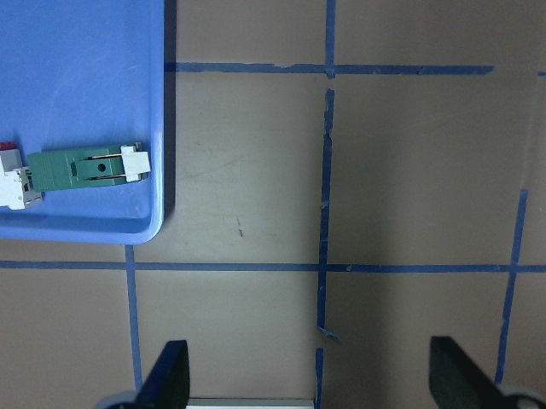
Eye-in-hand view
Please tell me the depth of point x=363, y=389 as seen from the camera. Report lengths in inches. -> 20.9
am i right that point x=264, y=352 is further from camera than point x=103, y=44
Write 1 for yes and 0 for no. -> 1
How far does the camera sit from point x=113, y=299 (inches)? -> 19.9
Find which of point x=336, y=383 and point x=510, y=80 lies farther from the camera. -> point x=336, y=383
